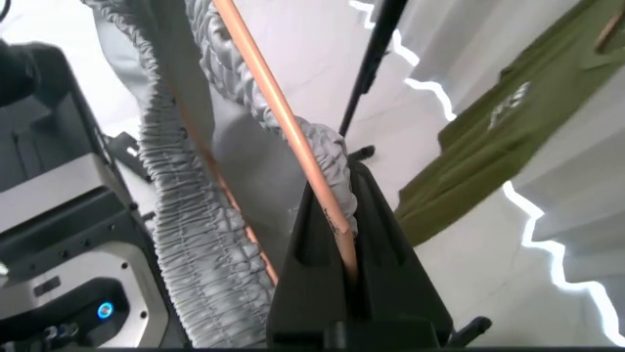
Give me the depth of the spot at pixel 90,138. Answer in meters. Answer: 0.419m
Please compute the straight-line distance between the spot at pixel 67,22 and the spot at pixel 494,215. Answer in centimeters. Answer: 194.7cm
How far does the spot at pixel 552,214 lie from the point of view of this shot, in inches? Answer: 44.7in
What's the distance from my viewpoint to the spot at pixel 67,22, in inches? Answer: 52.6in
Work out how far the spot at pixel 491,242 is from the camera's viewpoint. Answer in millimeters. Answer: 1171mm
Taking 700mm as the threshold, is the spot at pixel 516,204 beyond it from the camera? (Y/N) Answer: Y
